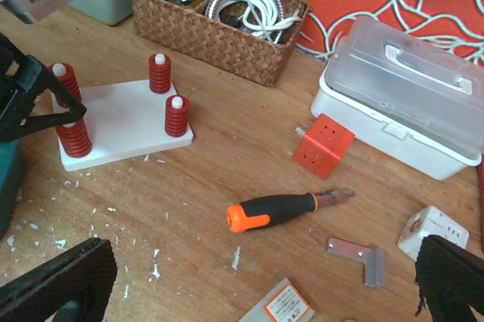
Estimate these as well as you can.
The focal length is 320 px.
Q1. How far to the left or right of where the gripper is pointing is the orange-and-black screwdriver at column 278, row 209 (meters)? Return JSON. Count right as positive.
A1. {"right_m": 0.014}

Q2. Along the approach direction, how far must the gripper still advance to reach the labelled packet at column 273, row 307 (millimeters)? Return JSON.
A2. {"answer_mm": 151}

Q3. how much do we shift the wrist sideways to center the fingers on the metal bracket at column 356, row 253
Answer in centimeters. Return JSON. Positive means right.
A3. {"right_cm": 11.4}

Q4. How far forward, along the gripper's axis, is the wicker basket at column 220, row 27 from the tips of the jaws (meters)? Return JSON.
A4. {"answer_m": 0.436}

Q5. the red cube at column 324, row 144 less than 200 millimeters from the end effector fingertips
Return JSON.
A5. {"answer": false}

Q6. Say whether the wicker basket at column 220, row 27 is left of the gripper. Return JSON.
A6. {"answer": true}

